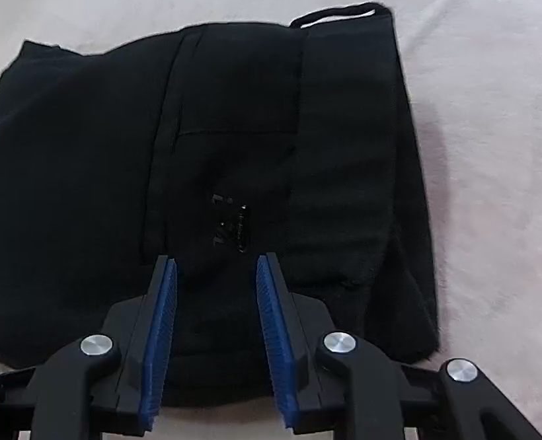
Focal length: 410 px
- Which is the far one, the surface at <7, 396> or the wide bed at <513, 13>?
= wide bed at <513, 13>
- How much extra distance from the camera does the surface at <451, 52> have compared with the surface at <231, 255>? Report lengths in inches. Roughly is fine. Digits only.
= 3
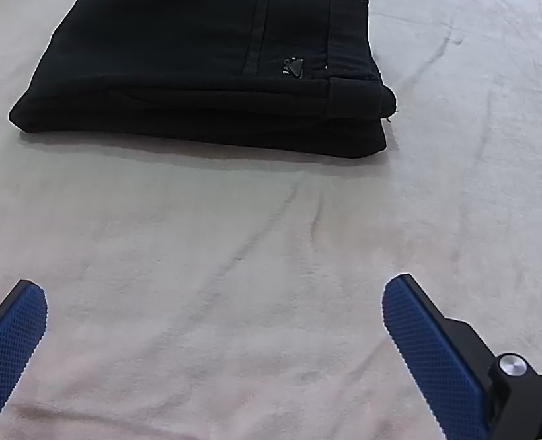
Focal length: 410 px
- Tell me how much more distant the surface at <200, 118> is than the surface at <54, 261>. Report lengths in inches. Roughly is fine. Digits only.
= 2
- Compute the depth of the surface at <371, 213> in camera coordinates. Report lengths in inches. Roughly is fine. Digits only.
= 12
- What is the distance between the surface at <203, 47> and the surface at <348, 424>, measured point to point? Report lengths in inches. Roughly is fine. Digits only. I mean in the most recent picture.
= 12
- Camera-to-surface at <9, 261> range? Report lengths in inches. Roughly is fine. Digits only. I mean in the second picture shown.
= 9
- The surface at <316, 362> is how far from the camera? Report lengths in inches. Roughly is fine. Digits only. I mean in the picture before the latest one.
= 3
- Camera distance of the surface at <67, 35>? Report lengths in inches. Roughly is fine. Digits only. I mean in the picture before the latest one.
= 14
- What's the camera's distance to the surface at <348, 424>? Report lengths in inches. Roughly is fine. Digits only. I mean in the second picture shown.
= 9
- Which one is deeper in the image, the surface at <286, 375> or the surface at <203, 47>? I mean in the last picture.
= surface at <203, 47>
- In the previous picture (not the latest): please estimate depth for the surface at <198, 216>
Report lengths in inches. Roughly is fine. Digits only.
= 7
